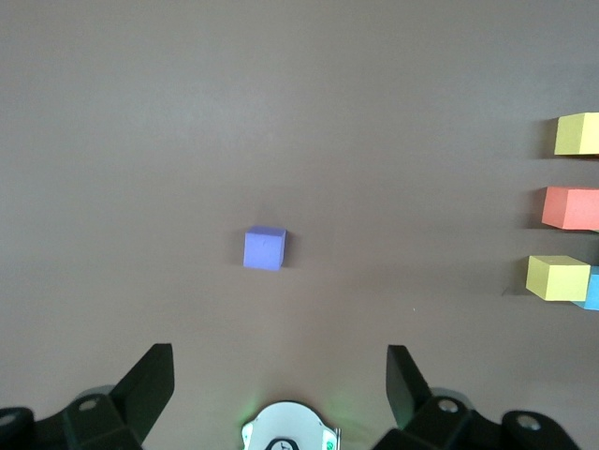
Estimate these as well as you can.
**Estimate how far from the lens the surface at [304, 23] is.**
around 58.5 centimeters

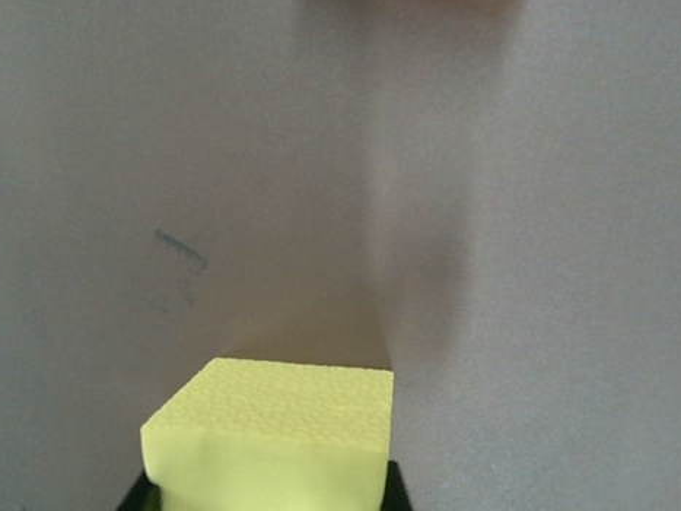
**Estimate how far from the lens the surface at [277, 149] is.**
around 17.7 centimeters

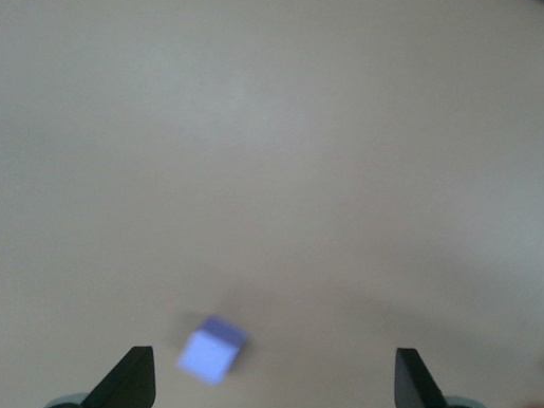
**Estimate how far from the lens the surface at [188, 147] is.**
around 60.5 centimeters

